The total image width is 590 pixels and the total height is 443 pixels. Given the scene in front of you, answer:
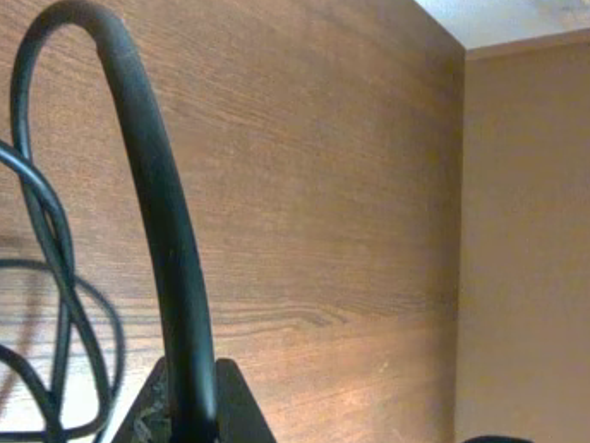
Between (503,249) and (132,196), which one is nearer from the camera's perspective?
(132,196)

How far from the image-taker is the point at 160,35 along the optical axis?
387mm

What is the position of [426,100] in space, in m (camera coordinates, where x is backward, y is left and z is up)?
(-0.809, -0.180, 0.170)

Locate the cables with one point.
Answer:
(156,191)

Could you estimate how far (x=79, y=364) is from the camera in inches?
13.29

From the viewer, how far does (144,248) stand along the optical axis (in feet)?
1.25

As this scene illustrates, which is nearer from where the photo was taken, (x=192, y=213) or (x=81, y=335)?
(x=81, y=335)

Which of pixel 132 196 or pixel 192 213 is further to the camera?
pixel 192 213

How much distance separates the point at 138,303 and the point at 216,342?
0.09 meters

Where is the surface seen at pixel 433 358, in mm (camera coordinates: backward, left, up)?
(-844, -191, -193)

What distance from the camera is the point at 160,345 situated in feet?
1.29

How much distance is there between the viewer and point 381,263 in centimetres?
69.4

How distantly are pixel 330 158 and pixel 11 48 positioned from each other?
1.173 ft

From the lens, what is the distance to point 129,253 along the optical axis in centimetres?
36.9

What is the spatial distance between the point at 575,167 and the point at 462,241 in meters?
0.19

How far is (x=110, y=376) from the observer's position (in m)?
0.36

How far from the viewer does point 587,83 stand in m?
0.86

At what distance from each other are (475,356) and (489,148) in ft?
1.06
